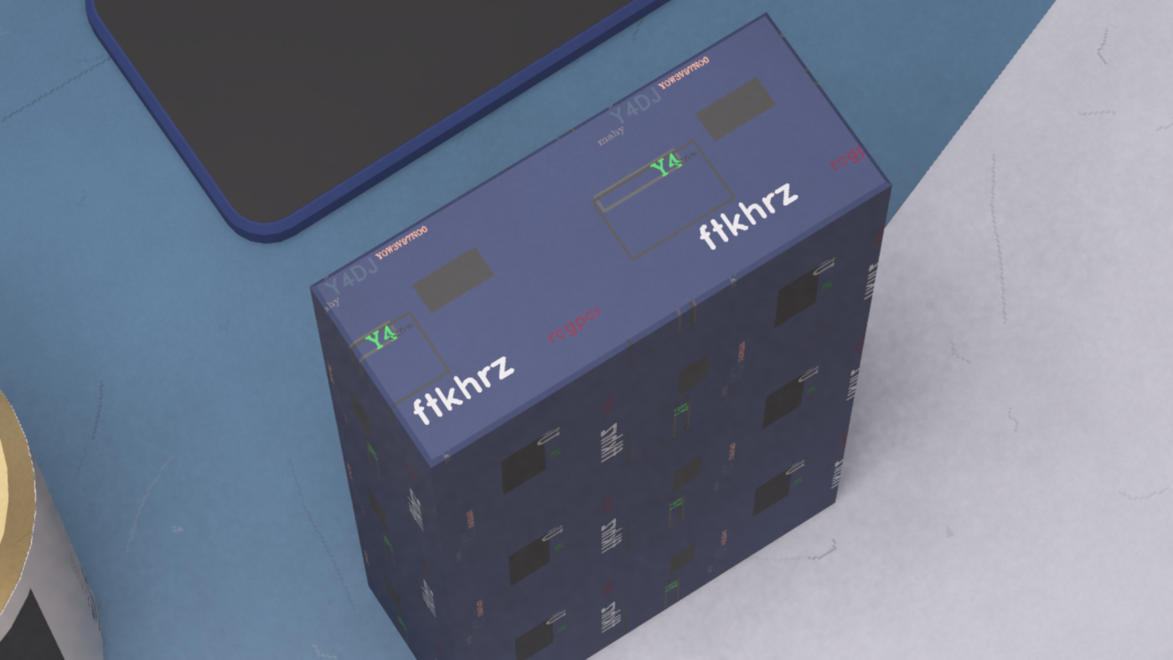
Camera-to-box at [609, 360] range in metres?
0.64m.
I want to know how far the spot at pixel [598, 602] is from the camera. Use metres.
0.77m.
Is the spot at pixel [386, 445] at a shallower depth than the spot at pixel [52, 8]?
Yes.
